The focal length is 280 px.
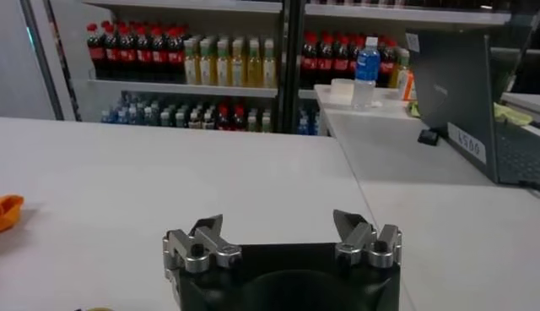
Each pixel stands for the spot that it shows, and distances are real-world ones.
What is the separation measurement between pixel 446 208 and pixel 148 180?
0.45 meters

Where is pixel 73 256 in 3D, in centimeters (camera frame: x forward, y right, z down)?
(29.8, -21.5, 10.5)

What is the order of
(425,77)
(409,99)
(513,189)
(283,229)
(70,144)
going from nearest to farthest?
(283,229) → (513,189) → (70,144) → (425,77) → (409,99)

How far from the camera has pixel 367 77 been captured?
0.79 meters

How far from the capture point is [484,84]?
426mm

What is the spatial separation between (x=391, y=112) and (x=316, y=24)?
768 mm

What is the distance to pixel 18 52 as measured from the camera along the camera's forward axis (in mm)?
1788

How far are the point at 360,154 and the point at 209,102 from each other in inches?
44.16

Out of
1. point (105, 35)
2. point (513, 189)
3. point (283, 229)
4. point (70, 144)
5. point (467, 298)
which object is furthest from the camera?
point (105, 35)

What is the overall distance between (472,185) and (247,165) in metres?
0.39

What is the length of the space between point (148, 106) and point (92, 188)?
1118mm

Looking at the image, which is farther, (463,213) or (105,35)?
(105,35)

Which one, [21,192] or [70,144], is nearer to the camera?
[21,192]

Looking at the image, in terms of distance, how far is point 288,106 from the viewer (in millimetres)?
1218

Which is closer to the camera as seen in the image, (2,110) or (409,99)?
(409,99)

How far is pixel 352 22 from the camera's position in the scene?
4.495 feet

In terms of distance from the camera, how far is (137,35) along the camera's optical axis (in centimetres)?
122.1

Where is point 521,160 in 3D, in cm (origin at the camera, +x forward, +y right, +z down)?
(55.9, 50.0, 0.3)

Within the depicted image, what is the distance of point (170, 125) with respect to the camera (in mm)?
1380

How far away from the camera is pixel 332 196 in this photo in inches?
16.66

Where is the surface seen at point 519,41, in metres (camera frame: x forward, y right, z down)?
(1.157, 1.026, -0.485)

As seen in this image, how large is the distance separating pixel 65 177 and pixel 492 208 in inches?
25.81

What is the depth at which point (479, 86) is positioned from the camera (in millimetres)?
443
